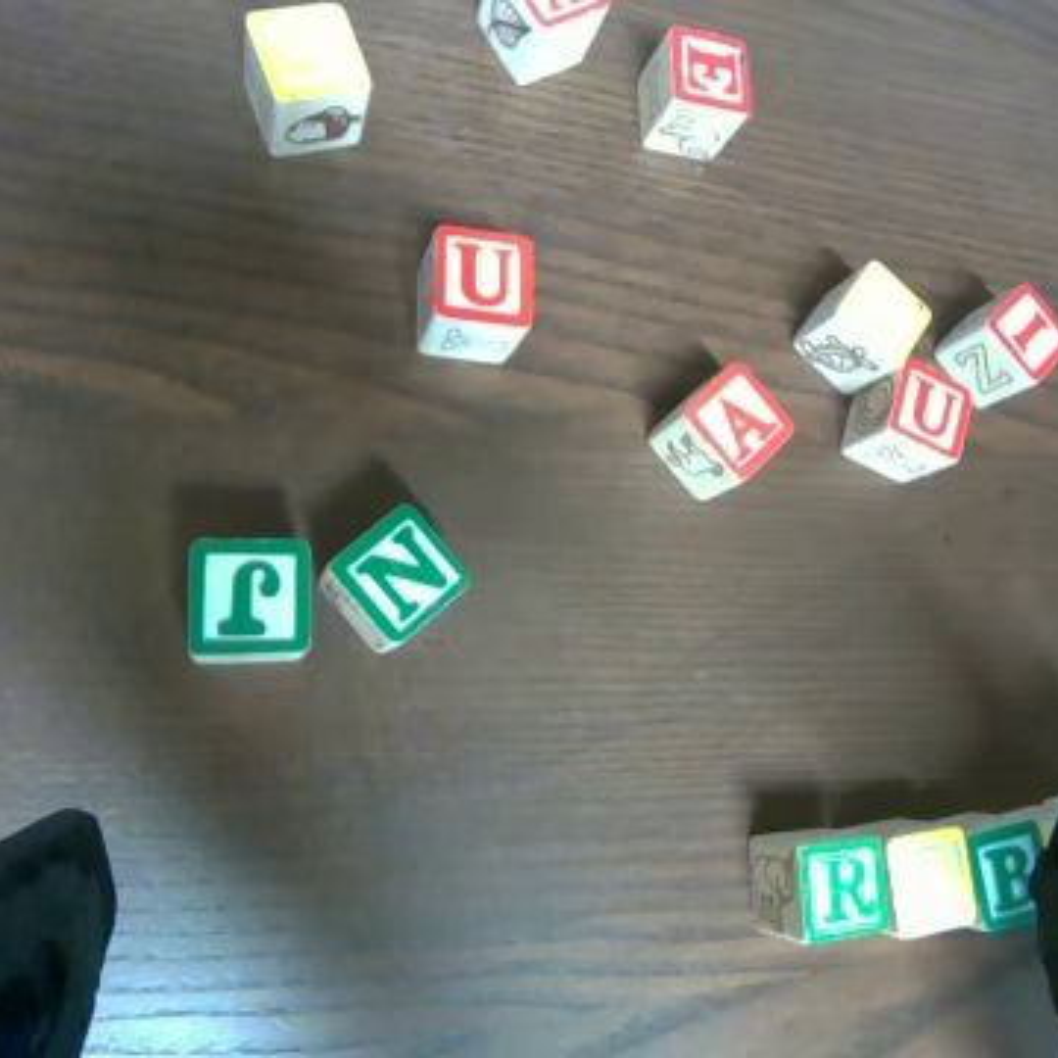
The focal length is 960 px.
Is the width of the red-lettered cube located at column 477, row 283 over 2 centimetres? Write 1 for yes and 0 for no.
1
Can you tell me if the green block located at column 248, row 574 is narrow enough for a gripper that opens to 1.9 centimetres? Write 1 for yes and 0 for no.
0
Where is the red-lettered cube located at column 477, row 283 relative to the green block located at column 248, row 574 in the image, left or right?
Right
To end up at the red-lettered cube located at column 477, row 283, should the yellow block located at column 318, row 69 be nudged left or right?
Right
